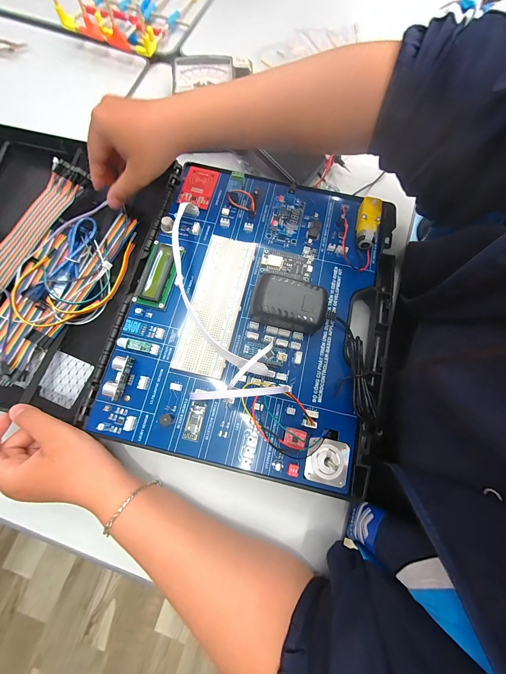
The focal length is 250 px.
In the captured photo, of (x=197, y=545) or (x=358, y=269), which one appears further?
(x=358, y=269)

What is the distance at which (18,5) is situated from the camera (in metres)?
0.502

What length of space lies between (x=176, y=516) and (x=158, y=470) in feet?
0.213

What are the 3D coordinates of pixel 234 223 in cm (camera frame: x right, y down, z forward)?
(-2.3, -14.5, 32.0)

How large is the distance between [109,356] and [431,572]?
0.318 m

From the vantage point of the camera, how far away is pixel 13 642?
73.7 cm

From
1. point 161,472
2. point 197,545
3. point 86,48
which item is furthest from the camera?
point 86,48

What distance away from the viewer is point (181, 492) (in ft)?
0.899

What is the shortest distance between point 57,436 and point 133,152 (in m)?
0.284

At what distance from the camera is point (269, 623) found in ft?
0.633

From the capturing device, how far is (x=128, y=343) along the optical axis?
265 millimetres

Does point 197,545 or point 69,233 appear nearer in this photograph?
point 197,545

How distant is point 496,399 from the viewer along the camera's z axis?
172 mm

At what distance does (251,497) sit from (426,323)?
267 mm

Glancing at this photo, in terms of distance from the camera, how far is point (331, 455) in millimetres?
249

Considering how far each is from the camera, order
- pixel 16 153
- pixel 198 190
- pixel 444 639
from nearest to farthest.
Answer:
pixel 444 639 → pixel 198 190 → pixel 16 153

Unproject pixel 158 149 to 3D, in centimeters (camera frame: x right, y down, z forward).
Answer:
(-9.4, -18.8, 25.1)

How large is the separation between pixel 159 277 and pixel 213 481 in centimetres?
24.2

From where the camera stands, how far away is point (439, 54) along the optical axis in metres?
0.188

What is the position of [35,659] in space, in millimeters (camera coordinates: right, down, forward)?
(-601, 893, 692)

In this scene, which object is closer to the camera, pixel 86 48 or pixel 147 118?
pixel 147 118

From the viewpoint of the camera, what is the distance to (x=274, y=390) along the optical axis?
20.3cm

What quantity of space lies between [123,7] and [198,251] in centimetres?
51.9
